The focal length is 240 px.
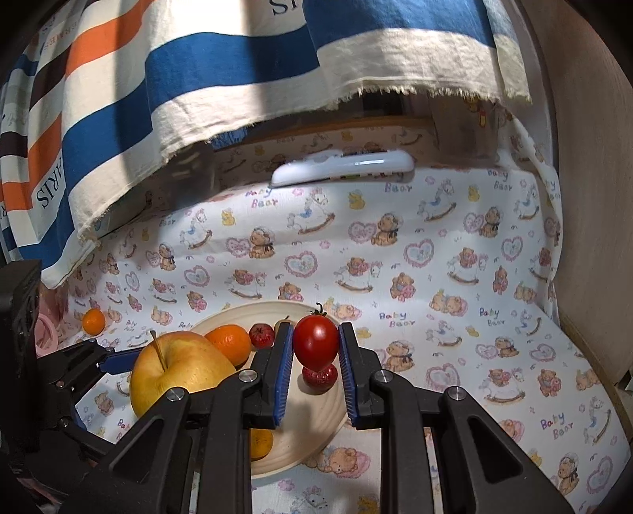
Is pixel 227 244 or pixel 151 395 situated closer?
pixel 151 395

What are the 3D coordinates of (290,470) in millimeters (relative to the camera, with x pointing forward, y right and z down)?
(122, -18, 139)

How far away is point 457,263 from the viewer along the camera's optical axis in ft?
0.801

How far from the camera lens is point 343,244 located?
0.817ft

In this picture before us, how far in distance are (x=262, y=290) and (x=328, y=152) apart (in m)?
0.203

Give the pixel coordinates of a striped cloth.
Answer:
(158,79)

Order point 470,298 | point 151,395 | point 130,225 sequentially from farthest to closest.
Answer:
point 130,225, point 470,298, point 151,395

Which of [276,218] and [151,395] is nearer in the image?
[151,395]

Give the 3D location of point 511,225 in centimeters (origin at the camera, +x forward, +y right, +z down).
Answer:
(21.7, 23.1, -4.9)

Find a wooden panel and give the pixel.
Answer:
(594,198)

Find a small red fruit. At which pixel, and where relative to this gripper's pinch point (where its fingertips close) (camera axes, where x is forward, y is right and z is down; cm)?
(261,335), offset (9.4, -5.4, 3.0)

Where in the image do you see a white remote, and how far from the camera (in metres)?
(344, 166), 0.209 metres

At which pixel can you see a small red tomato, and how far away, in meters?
[315,340], 0.112 meters

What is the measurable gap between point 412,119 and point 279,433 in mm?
413

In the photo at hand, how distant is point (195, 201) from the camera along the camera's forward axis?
0.881ft

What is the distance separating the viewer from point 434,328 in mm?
223

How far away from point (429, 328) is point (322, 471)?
0.170m

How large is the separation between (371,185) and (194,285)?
0.789ft

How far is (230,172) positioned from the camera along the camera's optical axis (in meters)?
0.331

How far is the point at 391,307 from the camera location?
10.42 inches

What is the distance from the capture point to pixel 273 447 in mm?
135

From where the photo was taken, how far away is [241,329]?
0.679 ft

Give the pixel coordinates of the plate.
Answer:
(313, 419)
